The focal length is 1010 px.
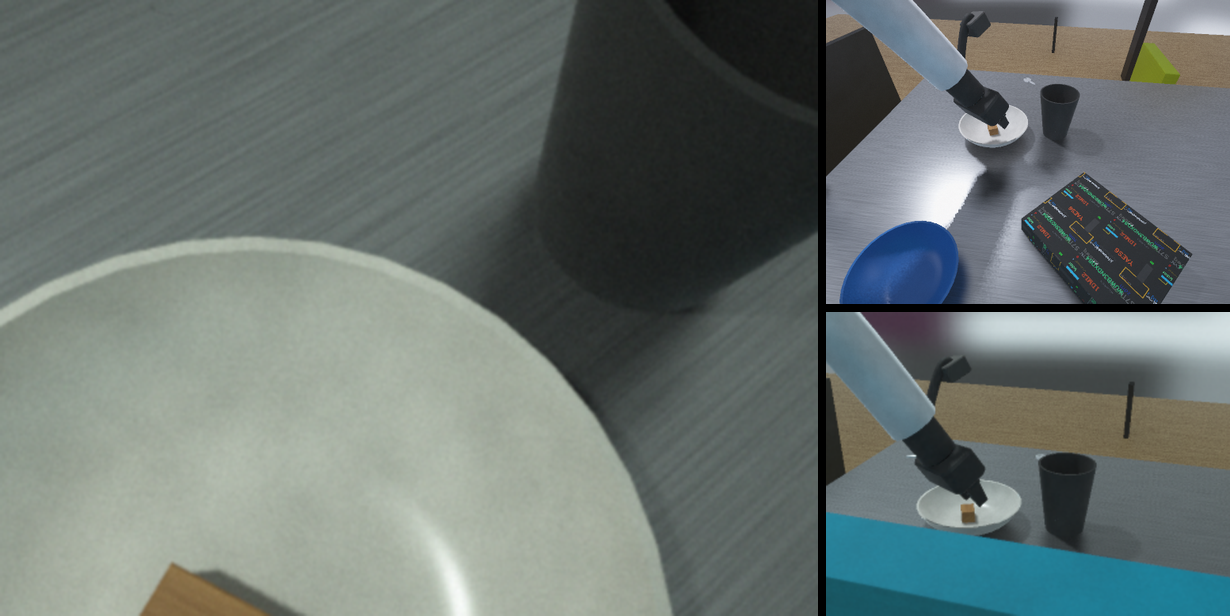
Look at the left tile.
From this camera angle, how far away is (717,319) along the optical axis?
0.264 meters

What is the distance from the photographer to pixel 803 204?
0.184 m

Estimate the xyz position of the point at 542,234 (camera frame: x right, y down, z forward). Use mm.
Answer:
(35, -20, 265)

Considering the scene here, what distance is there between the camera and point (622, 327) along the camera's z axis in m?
0.260

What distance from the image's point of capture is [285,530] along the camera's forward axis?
0.746 ft

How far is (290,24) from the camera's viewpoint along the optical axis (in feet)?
0.923

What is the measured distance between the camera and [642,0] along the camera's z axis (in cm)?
16.1

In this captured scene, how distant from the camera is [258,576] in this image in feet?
0.732

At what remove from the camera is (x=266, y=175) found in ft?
0.864

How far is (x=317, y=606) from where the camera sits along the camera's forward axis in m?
0.222

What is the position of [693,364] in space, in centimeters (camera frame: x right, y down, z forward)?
(7.4, 1.5, 25.8)
